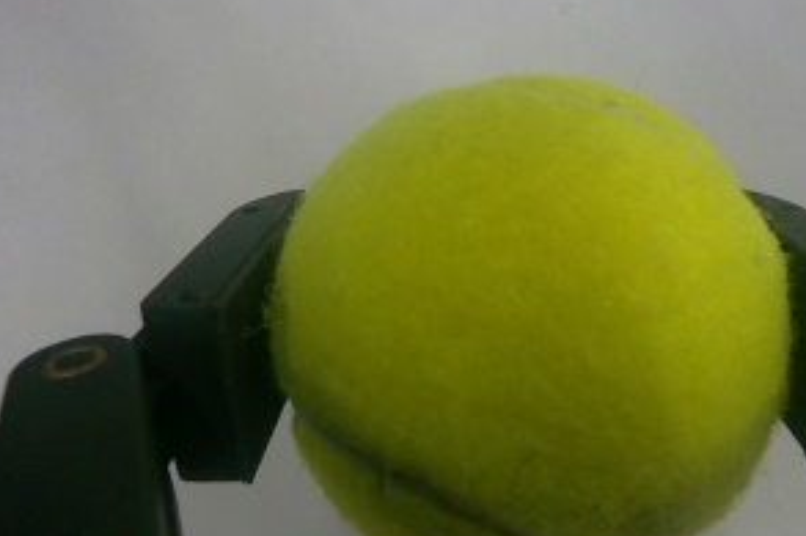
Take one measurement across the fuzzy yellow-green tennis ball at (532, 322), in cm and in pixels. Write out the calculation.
Real span ≈ 6.7 cm
Edges: (273, 322), (788, 322)
Span in the image = 788 - 273 = 515 px
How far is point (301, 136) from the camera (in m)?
0.181
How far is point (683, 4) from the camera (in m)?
0.173
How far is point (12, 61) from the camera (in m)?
0.194
